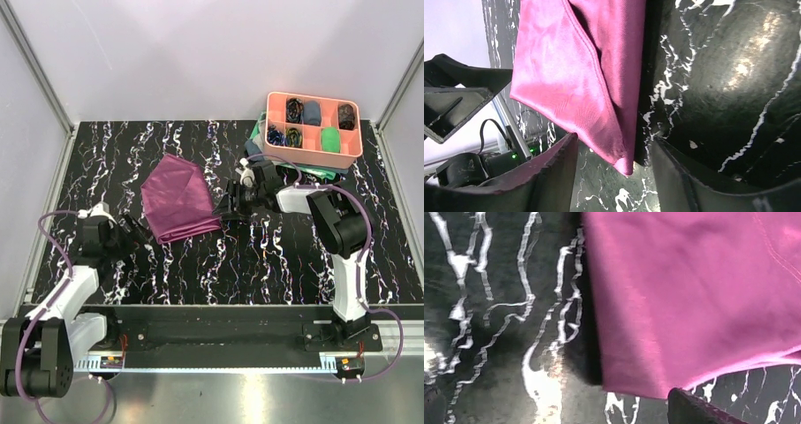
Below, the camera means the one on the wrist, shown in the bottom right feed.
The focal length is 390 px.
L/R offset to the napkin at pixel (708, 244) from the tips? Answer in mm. right: 84 millimeters
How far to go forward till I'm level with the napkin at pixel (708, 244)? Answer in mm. 104 millimeters
